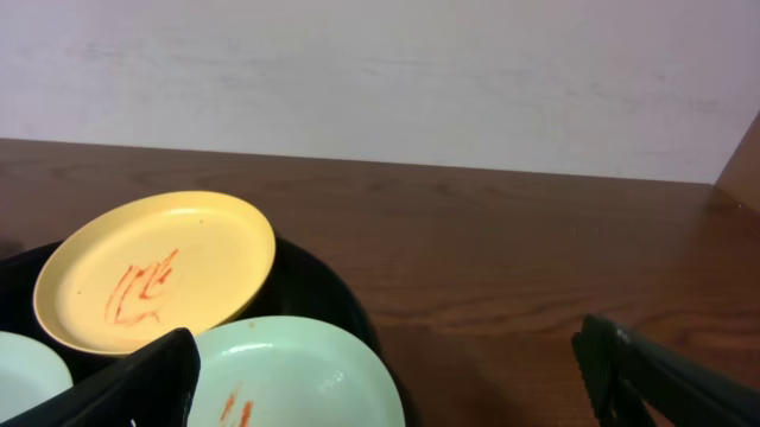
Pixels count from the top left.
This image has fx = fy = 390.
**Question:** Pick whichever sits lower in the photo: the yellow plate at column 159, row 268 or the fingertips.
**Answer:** the fingertips

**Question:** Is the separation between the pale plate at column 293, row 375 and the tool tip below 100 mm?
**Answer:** no

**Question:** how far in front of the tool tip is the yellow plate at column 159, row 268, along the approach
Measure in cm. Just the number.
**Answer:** 21.3

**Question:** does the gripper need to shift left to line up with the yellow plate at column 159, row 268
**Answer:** yes

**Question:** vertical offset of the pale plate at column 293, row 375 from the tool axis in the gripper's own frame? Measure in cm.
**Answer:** 13.5 down

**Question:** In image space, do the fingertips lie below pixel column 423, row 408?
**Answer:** no

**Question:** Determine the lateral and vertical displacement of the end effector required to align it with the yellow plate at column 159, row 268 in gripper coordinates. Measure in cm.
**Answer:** 19.2 left and 11.4 down

